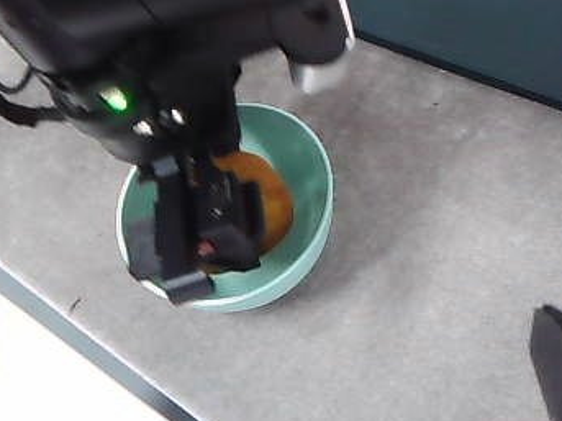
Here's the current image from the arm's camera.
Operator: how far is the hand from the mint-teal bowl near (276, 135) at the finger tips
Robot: around 11.4 in
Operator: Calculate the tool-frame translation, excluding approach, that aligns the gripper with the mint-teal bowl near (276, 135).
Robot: right: 0.4 in / down: 2.6 in
